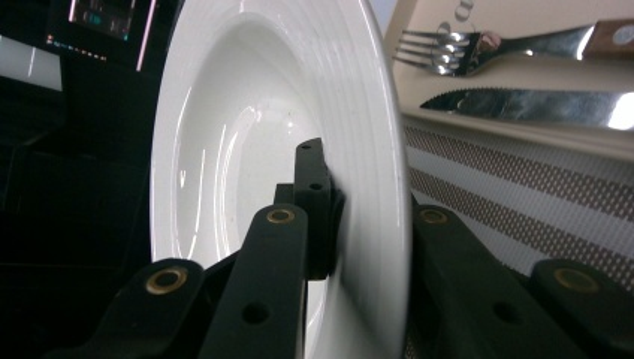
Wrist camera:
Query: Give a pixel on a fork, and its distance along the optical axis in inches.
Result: (479, 48), 7 in
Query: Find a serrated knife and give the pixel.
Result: (539, 105)
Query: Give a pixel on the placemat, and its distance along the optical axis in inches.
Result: (524, 202), 5 in
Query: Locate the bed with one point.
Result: I don't see any bed in this image.
